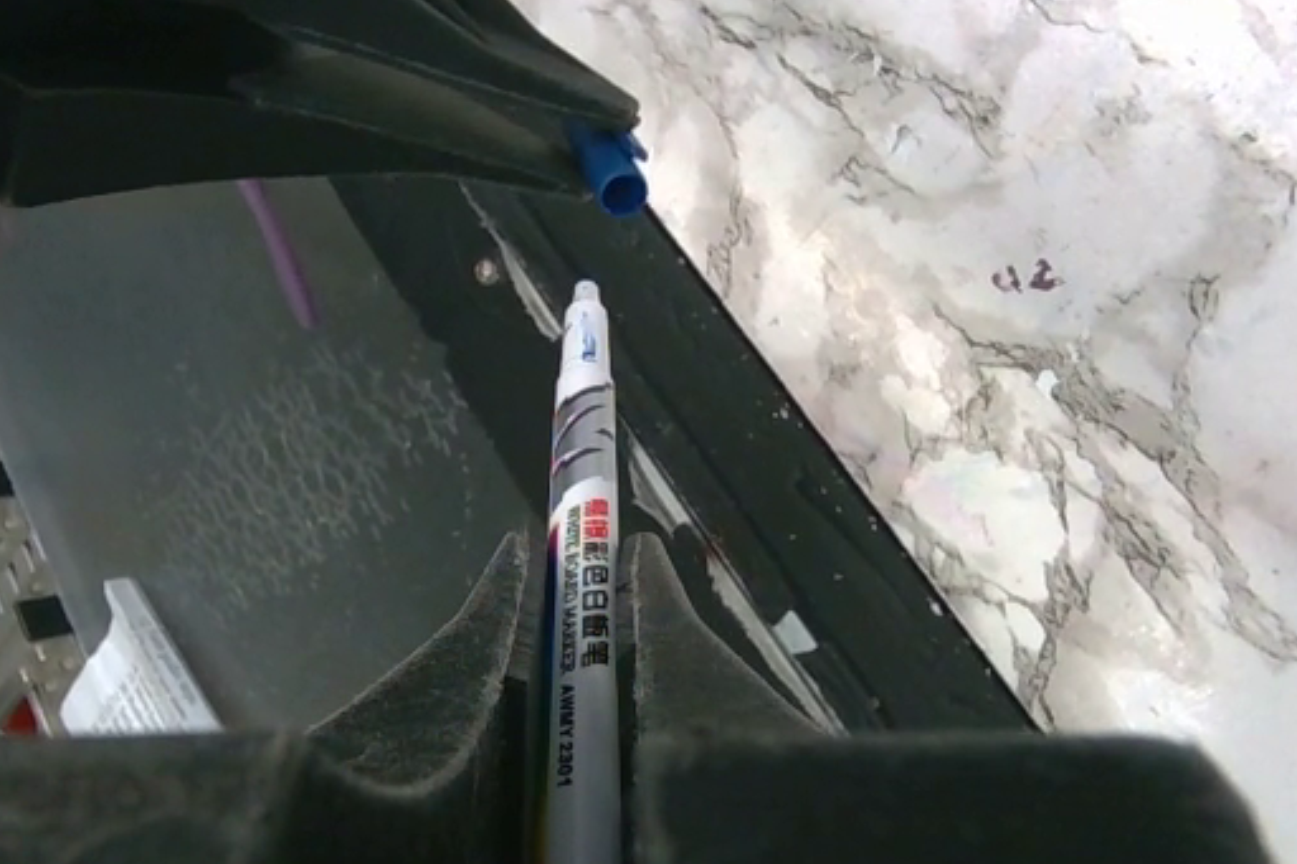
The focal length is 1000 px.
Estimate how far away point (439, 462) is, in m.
0.466
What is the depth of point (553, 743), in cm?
10.3
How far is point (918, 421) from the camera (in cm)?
34.3
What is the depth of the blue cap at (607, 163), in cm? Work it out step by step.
Real size: about 1.7 cm
Endpoints: (607, 133), (607, 209)
Apparent size = 209 - 133 = 76 px
Depth = focal length * real size / apparent size = 1000 * 1.7 / 76 = 22.4 cm
